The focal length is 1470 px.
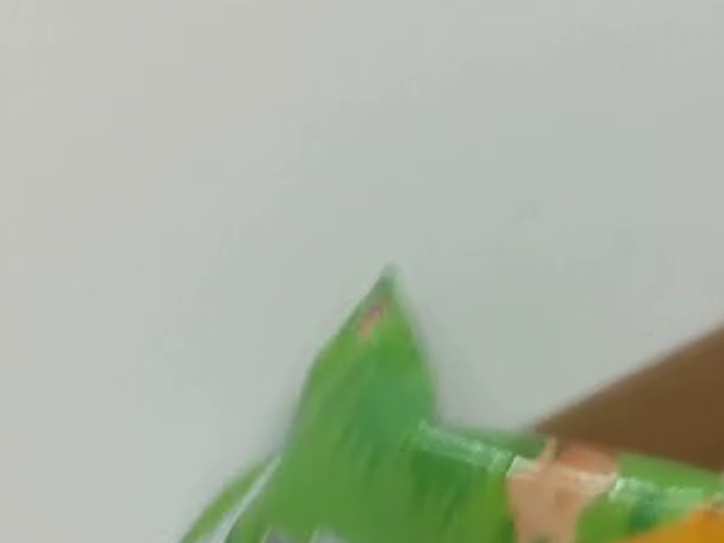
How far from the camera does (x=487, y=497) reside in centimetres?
50.9

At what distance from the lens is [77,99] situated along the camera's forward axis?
54.3cm

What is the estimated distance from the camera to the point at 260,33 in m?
0.554

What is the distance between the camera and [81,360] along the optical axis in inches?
22.19

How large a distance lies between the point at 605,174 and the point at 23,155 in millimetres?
227

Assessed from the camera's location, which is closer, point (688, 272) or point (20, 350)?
point (20, 350)

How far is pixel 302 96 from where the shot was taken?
56.2cm

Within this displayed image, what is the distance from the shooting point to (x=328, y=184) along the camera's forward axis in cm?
57.3

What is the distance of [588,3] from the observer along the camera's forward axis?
584 mm

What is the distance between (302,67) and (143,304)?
0.107 meters

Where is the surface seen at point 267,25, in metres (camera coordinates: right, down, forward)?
(-0.034, -0.090, 0.554)

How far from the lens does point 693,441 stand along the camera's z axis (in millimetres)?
623

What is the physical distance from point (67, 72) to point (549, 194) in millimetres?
192

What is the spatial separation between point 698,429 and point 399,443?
0.537ft

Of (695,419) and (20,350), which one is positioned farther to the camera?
(695,419)

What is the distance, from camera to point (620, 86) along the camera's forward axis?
23.41 inches

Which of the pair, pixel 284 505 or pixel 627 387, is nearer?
pixel 284 505

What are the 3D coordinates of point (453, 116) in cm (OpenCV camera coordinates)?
(3.6, -6.0, 57.9)

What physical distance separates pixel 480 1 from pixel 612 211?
0.102 meters

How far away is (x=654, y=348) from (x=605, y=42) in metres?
0.131

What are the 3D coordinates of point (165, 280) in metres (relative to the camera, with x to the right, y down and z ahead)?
(-0.074, 0.003, 0.564)
